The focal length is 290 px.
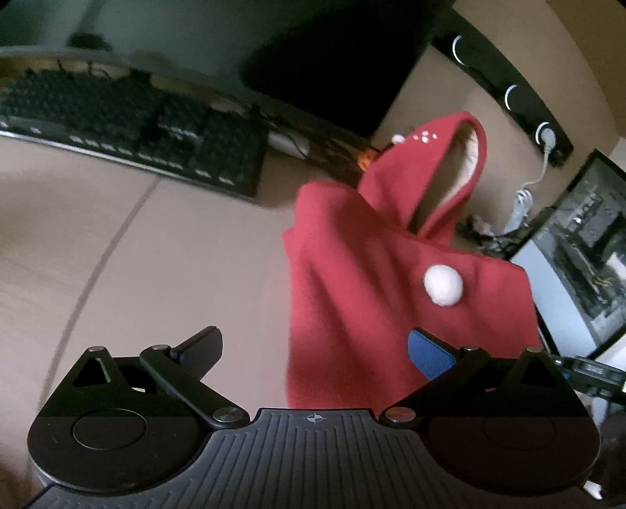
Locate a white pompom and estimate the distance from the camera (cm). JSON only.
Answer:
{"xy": [443, 284], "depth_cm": 25.9}

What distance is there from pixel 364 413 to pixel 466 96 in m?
0.57

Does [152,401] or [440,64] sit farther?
[440,64]

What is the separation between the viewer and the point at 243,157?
1.027ft

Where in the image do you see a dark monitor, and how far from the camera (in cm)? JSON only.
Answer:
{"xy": [333, 58], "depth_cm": 29.4}

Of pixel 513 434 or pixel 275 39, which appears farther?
pixel 275 39

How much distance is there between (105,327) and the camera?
0.15m

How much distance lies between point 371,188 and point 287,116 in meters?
0.14

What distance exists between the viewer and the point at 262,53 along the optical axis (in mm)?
280

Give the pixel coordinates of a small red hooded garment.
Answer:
[375, 282]

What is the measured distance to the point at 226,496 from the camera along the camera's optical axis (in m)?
0.04

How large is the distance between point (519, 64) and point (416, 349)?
0.59 meters

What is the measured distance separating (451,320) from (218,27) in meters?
0.41

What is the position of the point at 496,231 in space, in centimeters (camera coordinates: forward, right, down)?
(64.7, 46.4, -8.0)

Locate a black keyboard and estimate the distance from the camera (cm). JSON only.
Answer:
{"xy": [129, 125], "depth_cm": 25.3}

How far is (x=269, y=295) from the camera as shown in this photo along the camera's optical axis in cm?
24.8

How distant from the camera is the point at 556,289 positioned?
1.566 feet

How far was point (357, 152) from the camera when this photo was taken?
47.6cm

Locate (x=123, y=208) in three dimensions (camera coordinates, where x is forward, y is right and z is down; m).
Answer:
(0.226, -0.178, -0.049)

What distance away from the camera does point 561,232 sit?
1.608 feet

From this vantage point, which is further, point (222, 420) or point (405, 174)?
point (405, 174)
